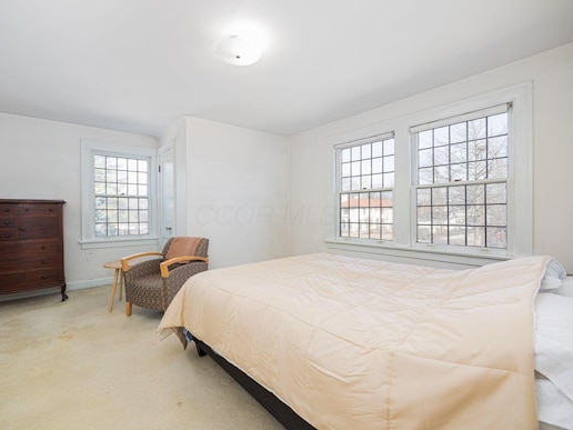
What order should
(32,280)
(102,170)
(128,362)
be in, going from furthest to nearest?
(102,170)
(32,280)
(128,362)

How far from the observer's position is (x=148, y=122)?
12.6 feet

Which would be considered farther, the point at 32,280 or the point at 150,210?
the point at 150,210

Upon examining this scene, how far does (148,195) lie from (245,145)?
6.77ft

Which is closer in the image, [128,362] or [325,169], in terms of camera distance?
[128,362]

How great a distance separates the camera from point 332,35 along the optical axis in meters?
2.03

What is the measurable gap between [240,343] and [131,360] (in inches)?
50.4

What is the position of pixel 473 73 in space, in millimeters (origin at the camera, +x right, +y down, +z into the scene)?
(1828, -1398, 2747)

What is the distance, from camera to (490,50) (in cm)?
235

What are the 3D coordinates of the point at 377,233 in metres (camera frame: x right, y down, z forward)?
(1.21, 0.26, 3.69)

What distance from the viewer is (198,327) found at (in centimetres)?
182

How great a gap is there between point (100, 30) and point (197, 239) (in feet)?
7.30

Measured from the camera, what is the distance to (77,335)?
8.01ft

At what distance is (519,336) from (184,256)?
9.79 feet

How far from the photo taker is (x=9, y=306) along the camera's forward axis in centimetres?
313

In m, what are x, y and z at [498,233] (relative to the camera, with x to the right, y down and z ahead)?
(2.08, 0.19, 2.79)

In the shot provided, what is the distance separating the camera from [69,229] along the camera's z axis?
3.79 metres

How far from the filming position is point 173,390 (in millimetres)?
1745

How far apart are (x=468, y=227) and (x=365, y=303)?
6.97ft

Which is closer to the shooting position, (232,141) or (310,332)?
(310,332)

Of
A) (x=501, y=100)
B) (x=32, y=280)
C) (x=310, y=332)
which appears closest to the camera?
(x=310, y=332)

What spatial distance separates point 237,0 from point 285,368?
2143mm

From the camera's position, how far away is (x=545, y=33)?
7.14 ft
